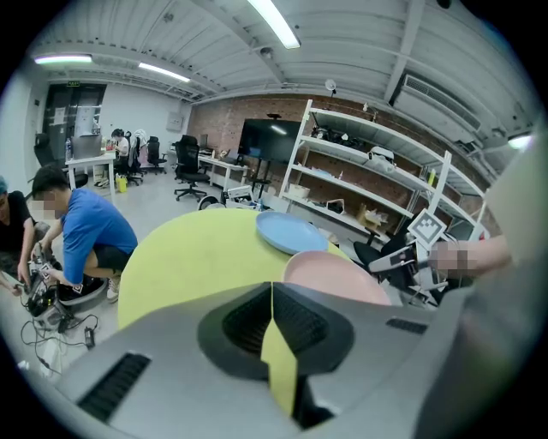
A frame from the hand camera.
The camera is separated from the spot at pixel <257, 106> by 236.7 centimeters.
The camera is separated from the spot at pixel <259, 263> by 28.0 centimeters.
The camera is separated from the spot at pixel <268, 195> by 271.3 centimeters.
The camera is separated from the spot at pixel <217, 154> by 317.3 centimeters.
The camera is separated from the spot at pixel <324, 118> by 150.6 centimeters.
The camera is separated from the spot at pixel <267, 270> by 26.7 centimeters.
